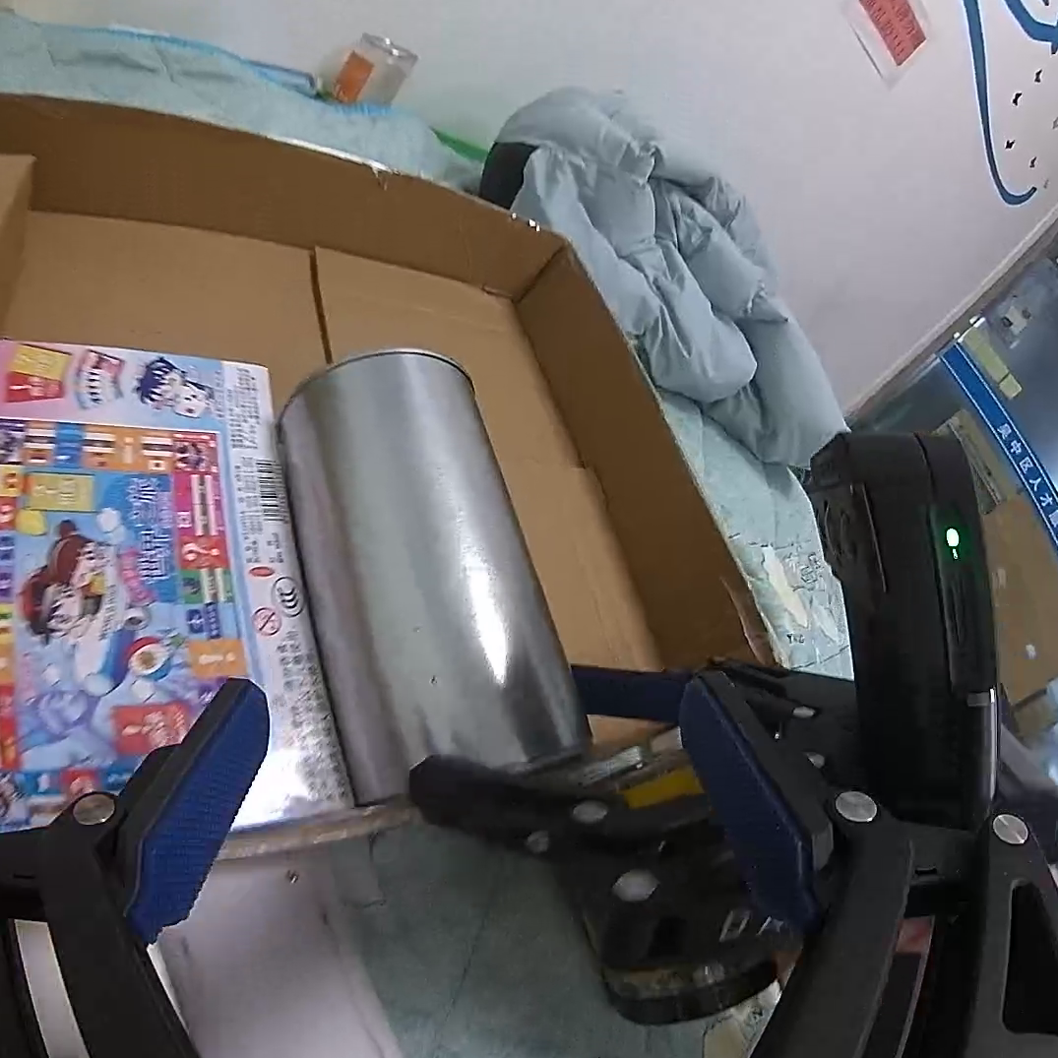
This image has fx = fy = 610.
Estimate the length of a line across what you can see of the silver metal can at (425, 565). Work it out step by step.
Physical size ≈ 7.3 cm
Opposite edges: (309, 596), (523, 541)
Size in pixels = √((523 − 309)² + (596 − 541)²) = 221 px
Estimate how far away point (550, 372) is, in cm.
41.6
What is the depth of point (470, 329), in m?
0.395
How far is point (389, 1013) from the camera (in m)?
0.157
